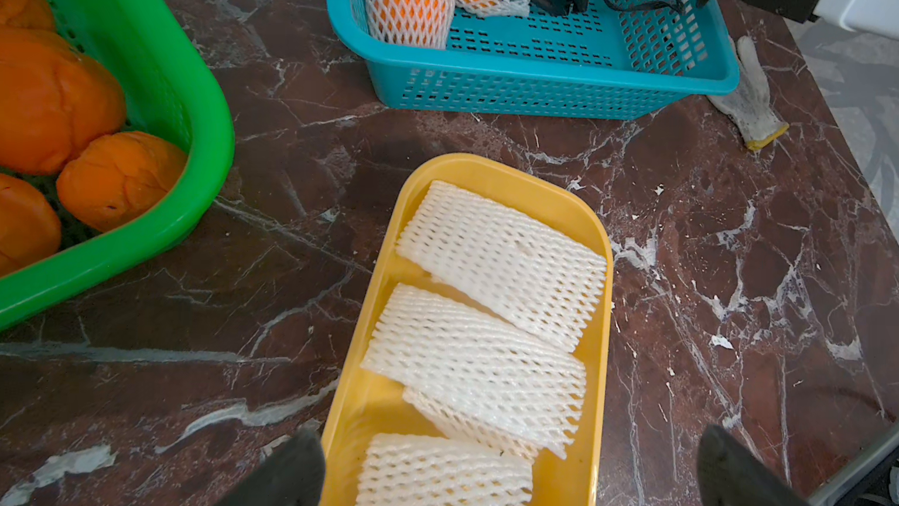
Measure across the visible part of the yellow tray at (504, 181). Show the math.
Actual size ≈ 16.3 cm
Edges: (345, 362), (604, 383)
Size in pixels = √((604 - 345)² + (383 - 362)²) = 260 px
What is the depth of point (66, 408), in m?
0.218
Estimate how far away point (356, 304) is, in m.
0.287
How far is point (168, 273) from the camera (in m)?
0.252
